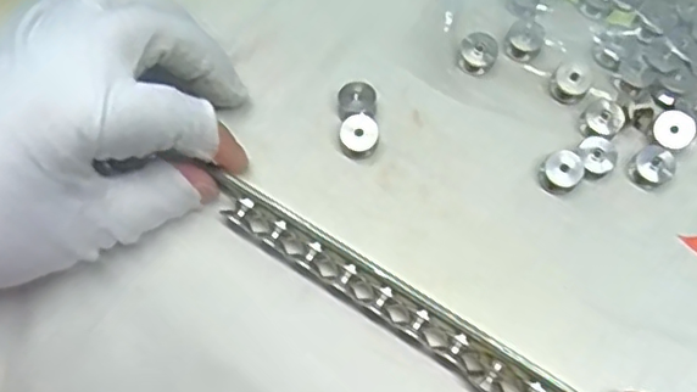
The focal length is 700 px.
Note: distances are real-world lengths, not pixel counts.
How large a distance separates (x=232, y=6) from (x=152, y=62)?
6.1cm

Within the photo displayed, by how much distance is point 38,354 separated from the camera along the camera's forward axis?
0.245 m

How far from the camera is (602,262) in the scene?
0.846 feet

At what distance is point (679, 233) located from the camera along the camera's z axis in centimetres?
26.0

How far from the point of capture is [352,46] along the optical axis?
0.283 m

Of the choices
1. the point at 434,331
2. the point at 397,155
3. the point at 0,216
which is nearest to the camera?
the point at 0,216

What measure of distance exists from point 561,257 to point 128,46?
0.557ft

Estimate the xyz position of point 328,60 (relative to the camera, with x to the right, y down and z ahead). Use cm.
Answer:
(-0.8, -5.5, 28.1)

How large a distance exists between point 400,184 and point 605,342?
9.3 centimetres

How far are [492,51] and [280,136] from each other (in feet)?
0.296

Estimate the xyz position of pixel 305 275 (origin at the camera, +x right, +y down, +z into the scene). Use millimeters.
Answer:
(-16, 29, 257)

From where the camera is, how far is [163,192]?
244 millimetres

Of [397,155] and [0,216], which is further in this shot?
[397,155]

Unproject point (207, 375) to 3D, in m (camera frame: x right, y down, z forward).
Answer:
(-0.049, 0.062, 0.243)

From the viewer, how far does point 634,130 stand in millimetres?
269

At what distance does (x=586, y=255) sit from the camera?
259 millimetres

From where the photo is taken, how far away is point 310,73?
0.280 meters

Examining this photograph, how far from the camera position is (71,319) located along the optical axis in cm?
24.9

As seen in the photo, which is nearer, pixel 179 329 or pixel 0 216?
pixel 0 216

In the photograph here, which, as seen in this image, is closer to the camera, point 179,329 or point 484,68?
point 179,329

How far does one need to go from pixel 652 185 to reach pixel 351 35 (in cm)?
13.1

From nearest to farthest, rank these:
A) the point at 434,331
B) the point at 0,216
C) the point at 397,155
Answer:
the point at 0,216 < the point at 434,331 < the point at 397,155

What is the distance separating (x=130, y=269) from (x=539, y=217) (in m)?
0.153
